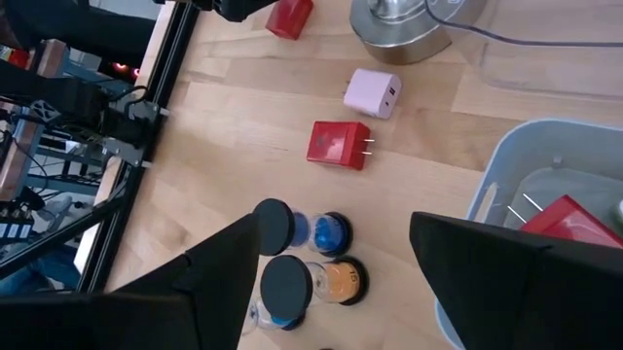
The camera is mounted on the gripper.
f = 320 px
The distance between the lens and the grey tray at x=506, y=195 is 23.0cm.
Distance from the fingertips to the pink charger at x=372, y=93: 22.5cm.
Taken left-right from the claw, the grey tray at x=506, y=195 is located 13.4cm to the right.
